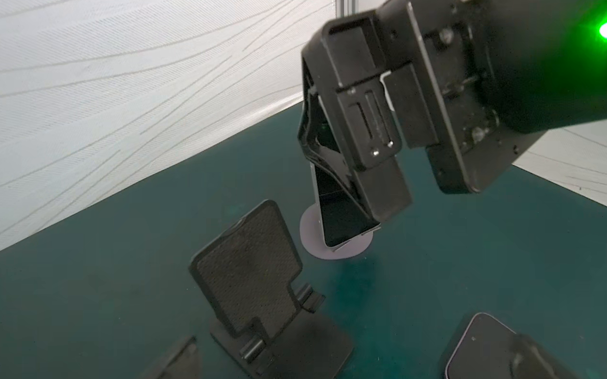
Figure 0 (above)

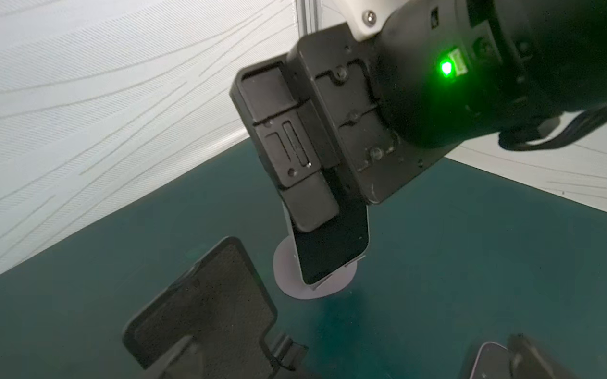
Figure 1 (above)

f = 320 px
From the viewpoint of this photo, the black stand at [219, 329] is 0.190 m away.
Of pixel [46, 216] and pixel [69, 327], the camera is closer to pixel [69, 327].
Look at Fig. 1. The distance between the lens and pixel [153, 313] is 0.167 m.
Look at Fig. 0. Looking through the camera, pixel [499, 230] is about 0.340 m away.
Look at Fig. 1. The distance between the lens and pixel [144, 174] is 0.462 m.
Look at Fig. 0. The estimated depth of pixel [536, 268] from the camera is 0.302 m.
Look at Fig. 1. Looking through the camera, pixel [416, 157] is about 0.131 m away.
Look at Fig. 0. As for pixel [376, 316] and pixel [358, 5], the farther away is pixel [358, 5].
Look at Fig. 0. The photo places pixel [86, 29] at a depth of 0.370 m.
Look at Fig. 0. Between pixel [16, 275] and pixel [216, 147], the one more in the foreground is pixel [16, 275].
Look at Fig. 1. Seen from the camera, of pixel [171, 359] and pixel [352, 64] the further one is pixel [352, 64].
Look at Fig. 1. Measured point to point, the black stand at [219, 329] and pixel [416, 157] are 0.138 m apart.
